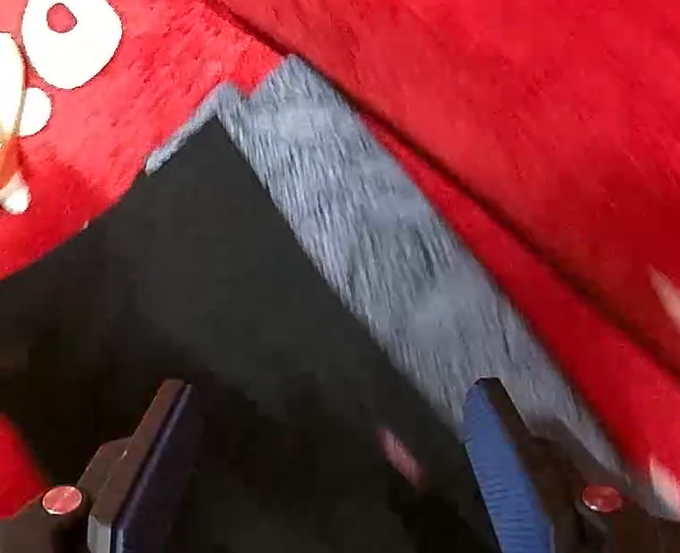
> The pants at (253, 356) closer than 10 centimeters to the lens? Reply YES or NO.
NO.
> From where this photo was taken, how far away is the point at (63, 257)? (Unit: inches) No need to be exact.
Close to 10 inches.
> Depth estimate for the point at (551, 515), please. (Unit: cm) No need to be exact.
8 centimeters or so.
